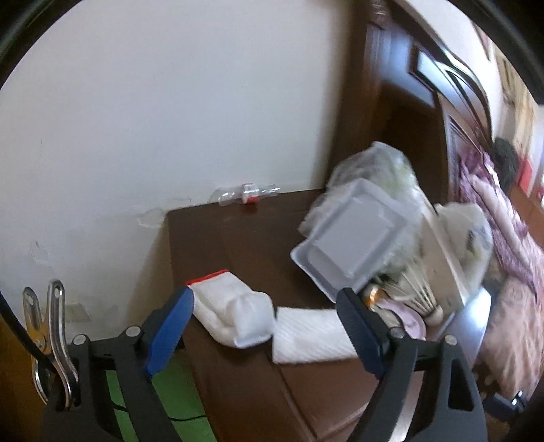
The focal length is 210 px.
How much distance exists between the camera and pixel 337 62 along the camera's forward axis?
0.242m

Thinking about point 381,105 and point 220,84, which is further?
point 381,105

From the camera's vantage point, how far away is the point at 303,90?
0.263 m

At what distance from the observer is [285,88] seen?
0.253m

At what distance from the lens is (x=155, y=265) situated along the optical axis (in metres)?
0.351

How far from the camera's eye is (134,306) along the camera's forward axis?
39.2 centimetres

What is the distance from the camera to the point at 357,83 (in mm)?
245

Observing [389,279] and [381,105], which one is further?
[381,105]

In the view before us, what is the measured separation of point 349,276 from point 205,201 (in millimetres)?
239

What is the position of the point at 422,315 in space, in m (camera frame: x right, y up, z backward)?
(0.174, -0.091, -0.165)

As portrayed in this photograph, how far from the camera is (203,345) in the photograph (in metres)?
0.150

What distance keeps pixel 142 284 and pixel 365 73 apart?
0.562m

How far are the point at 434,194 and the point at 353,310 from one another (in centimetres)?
39.1

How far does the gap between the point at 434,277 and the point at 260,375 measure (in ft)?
0.697

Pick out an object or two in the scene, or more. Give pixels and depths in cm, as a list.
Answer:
- white foam box (353, 238): 18.4 cm
- dark wooden nightstand (244, 244): 25.4 cm
- rolled white glove (234, 314): 14.2 cm
- folded white cloth (309, 335): 15.0 cm
- plastic bag (384, 166): 20.3 cm

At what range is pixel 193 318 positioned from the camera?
16.9cm

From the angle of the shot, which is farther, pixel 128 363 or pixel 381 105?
pixel 381 105

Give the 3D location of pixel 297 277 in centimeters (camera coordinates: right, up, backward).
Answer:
(3.7, -4.9, -22.0)
